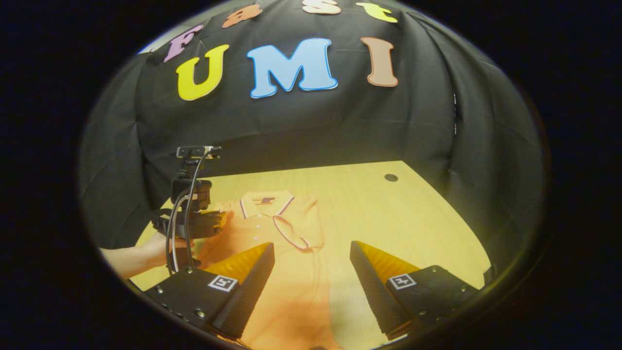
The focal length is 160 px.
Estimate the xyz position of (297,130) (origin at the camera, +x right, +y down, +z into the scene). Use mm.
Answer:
(-57, -224, 593)

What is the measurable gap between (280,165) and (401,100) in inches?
24.85

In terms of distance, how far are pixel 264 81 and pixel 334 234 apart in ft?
2.126

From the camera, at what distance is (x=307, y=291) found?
0.734 feet

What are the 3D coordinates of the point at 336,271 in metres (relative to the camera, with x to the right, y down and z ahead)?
(0.053, 0.214, 0.264)

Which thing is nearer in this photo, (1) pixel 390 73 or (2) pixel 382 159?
(1) pixel 390 73

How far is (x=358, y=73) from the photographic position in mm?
455

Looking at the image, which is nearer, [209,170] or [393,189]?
[393,189]

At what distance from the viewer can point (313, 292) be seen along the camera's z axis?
22.2 centimetres

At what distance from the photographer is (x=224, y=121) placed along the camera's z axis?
1.801 feet

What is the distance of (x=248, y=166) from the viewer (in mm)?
667

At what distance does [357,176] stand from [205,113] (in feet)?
2.379

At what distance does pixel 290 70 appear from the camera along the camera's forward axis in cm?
45.8

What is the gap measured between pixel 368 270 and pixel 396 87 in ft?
2.335

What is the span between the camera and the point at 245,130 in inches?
22.91

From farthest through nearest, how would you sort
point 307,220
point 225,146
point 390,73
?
point 225,146 → point 390,73 → point 307,220

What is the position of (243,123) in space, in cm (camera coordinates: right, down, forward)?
(-28.4, -26.2, 56.5)

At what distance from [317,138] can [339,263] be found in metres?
0.515

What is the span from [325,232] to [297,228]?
7.0 centimetres

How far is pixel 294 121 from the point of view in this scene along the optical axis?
574 mm

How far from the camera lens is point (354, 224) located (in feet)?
1.226

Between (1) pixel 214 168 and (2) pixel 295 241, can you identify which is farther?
(1) pixel 214 168

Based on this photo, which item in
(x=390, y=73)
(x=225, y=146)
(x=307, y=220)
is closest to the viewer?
(x=307, y=220)
